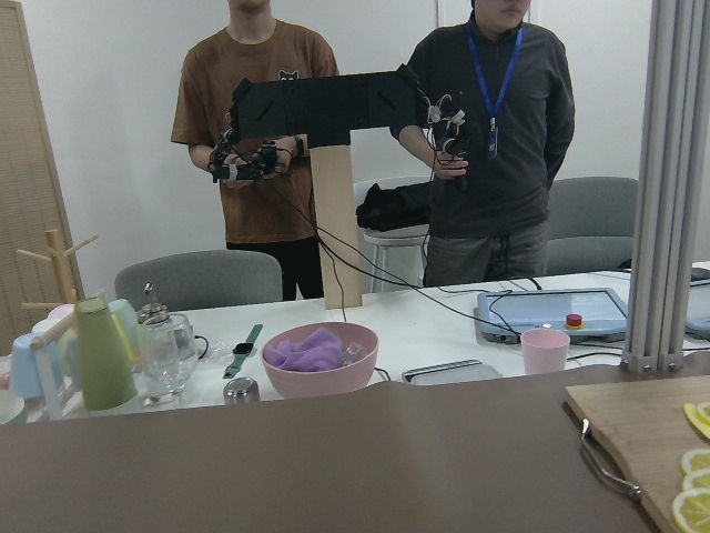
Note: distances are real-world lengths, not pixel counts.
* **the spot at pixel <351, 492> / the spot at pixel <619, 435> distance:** 0.278 m.
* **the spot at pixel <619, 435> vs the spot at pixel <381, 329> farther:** The spot at pixel <381, 329>.
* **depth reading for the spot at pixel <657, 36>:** 0.564 m.
